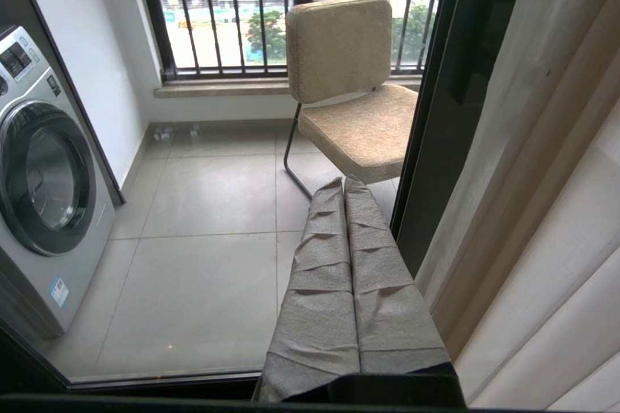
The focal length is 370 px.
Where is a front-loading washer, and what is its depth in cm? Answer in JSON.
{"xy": [23, 179], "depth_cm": 99.2}
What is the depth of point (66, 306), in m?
1.201
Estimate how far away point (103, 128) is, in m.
1.551
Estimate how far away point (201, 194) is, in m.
1.773
